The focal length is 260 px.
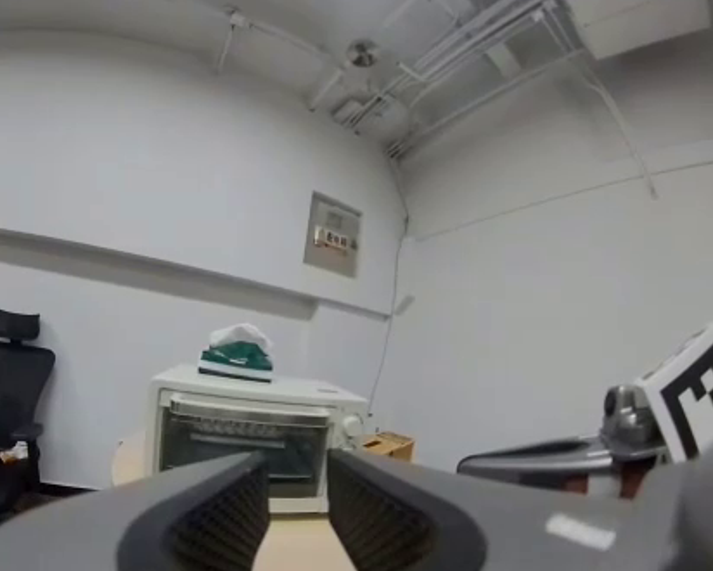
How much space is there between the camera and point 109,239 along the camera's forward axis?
926mm

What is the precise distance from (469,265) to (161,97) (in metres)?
2.259

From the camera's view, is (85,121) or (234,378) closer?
(234,378)

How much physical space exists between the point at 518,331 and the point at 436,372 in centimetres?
58.4

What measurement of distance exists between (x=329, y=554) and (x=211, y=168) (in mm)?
1755

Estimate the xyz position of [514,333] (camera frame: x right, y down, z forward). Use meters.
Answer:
(0.924, 0.244, 1.455)

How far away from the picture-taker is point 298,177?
5.692 ft

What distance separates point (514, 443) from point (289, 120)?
2.524 metres

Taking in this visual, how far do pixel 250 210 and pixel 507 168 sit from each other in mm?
1723

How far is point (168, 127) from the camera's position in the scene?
3.941 ft

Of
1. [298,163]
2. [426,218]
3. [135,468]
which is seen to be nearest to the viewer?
[135,468]

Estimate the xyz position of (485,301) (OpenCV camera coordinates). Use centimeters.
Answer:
(81.6, 8.6, 164.5)

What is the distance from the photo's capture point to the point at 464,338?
5.494ft

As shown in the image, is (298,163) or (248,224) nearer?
(248,224)

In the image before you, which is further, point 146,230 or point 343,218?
point 343,218

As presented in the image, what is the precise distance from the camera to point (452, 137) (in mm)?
2141

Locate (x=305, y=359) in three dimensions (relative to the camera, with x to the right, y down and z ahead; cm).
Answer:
(-32.5, 48.3, 164.6)

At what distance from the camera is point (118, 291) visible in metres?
1.006

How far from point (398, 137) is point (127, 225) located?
2.280 m

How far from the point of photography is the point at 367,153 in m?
2.264

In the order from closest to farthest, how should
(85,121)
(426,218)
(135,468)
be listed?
(135,468), (85,121), (426,218)

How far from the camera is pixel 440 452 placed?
1.510 metres

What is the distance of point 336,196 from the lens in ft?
6.324
